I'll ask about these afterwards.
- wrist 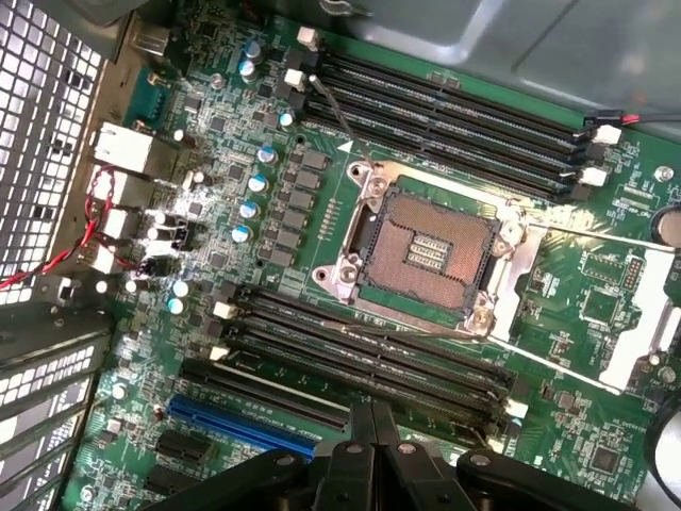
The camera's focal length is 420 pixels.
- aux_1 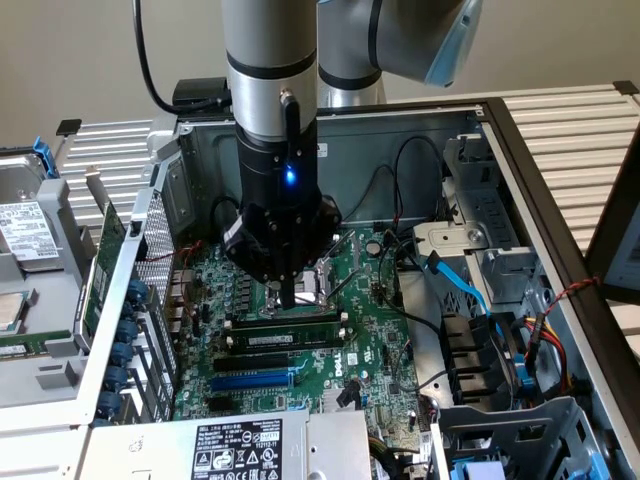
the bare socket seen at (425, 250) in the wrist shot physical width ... 5.6 centimeters
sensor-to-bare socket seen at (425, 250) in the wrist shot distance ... 21.3 centimeters
